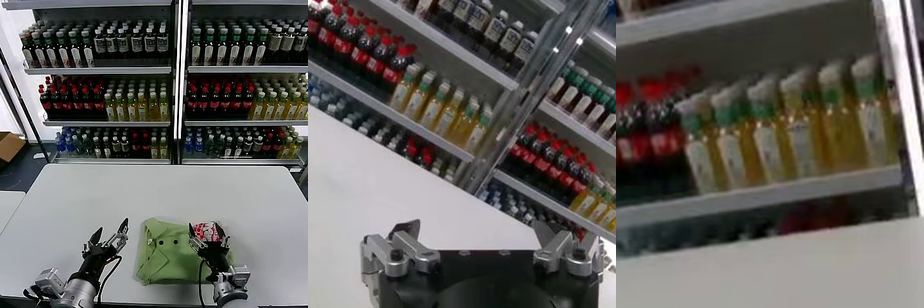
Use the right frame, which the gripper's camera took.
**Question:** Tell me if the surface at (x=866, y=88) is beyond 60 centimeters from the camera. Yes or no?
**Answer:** Yes

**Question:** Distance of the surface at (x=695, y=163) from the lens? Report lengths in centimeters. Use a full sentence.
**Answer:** The surface at (x=695, y=163) lies at roughly 124.2 centimeters from the camera.

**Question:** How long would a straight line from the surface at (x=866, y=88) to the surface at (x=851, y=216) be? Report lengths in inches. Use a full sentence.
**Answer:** The actual distance between the surface at (x=866, y=88) and the surface at (x=851, y=216) is close to 12.6 inches.

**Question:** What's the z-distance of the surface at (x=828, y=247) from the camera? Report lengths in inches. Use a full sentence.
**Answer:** The camera is separated from the surface at (x=828, y=247) by 22.2 inches.

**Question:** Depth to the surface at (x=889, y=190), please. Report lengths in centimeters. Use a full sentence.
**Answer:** The distance from the camera to the surface at (x=889, y=190) is 131.2 centimeters.

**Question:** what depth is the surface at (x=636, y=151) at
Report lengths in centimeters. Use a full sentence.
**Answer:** The surface at (x=636, y=151) appears at a camera distance of 127.9 centimeters.

